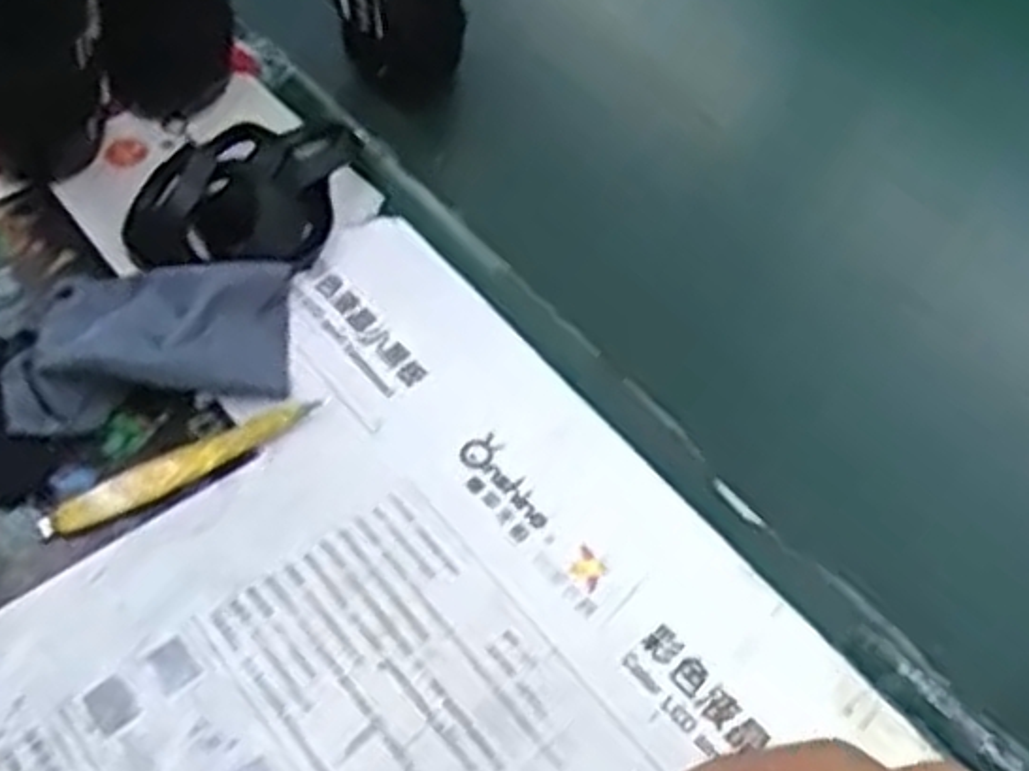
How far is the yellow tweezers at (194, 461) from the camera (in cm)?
55.2
